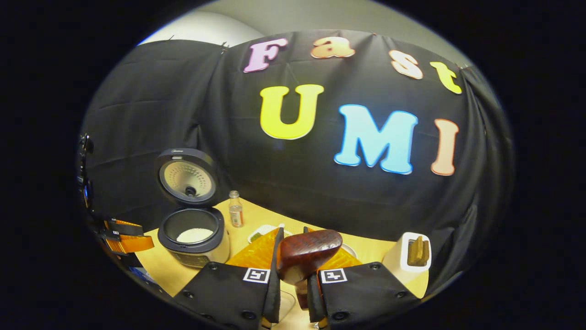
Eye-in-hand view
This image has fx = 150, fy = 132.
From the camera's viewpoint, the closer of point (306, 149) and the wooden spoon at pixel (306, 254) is the wooden spoon at pixel (306, 254).
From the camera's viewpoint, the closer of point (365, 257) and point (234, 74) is point (365, 257).
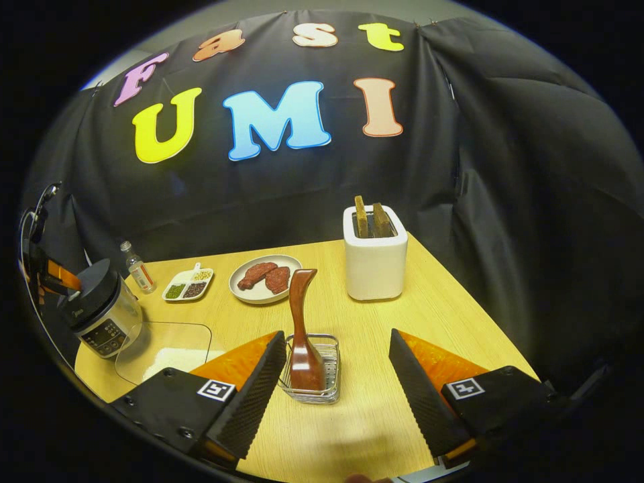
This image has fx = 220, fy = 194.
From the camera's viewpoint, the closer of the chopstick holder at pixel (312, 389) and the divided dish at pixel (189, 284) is the chopstick holder.
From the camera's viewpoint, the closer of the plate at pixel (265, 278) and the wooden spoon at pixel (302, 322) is the wooden spoon.
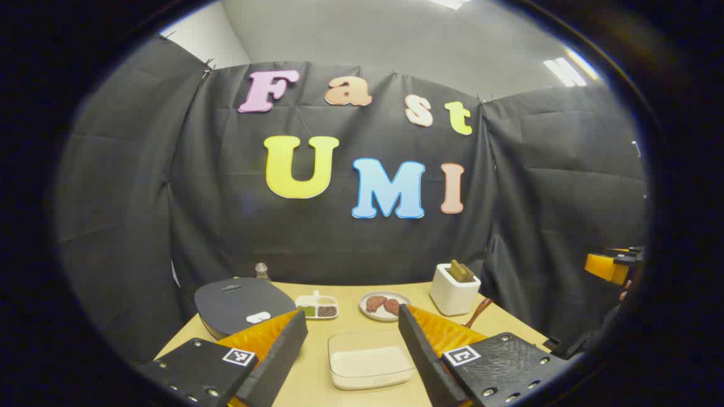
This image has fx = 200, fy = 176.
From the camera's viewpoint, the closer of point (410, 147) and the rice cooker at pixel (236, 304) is the rice cooker at pixel (236, 304).
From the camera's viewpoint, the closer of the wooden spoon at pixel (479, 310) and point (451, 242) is the wooden spoon at pixel (479, 310).
